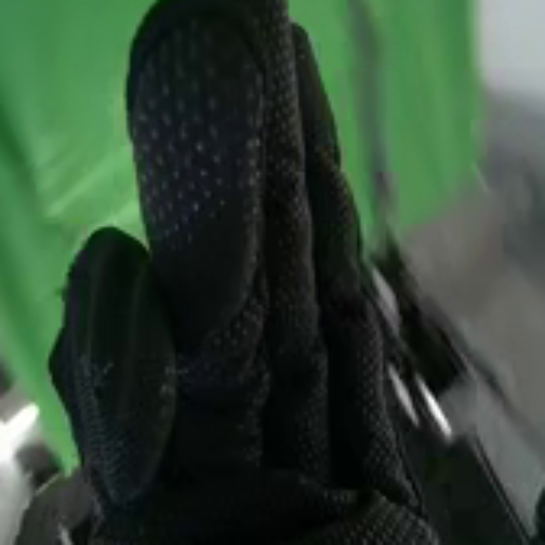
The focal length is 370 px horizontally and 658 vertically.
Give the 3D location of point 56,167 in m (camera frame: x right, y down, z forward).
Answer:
(-0.725, -0.199, 1.177)

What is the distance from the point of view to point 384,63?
141.0 centimetres

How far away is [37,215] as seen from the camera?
3.918 feet

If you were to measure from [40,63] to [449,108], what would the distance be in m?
1.490

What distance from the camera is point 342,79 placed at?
1.388 meters

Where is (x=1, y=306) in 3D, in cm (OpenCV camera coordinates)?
(-93.3, 6.6, 119.1)

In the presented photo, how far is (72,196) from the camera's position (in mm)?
1212

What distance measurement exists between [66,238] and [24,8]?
0.430m

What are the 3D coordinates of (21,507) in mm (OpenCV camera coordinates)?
(-2283, 1204, 3147)

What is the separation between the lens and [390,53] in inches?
55.32

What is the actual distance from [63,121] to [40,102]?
0.237 ft

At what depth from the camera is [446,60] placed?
1.452 meters

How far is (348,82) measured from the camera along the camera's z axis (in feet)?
4.593

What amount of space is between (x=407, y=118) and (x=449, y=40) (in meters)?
0.212

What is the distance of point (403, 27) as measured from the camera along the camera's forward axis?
1.387 m

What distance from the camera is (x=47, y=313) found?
49.43 inches

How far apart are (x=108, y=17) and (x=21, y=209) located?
47.1cm
